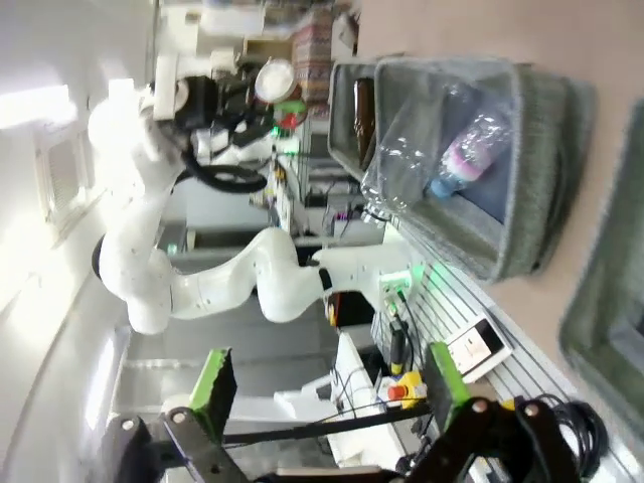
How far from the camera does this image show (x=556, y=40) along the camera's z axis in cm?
28.0

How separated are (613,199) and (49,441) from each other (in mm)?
2810

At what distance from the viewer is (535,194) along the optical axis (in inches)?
11.06

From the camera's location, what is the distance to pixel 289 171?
224.4 cm

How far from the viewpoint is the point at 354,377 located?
1.027 meters

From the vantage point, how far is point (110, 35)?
2.889 metres

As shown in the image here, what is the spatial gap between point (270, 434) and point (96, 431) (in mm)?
2870

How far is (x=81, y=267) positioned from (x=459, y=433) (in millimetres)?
3237

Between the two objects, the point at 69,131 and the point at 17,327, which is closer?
the point at 17,327

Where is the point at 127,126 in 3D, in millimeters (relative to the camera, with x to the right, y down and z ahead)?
(-269, -169, 429)

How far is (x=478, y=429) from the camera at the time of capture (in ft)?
0.302

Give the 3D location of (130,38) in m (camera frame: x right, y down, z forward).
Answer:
(-2.384, -2.604, 3.498)

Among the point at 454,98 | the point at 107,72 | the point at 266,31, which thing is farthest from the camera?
the point at 266,31

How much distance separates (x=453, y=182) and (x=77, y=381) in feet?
9.865

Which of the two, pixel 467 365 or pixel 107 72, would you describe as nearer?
pixel 467 365

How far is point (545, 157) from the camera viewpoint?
0.266 metres

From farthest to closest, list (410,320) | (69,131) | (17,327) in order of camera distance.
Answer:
(69,131)
(17,327)
(410,320)

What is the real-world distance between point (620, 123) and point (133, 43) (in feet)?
16.514

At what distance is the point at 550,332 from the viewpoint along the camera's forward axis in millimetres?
337

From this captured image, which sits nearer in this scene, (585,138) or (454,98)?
(585,138)

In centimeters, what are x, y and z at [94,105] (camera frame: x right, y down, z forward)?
(-218.2, -137.0, 277.6)

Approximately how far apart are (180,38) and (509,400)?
5.770m

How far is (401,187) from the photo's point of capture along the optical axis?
0.495 m
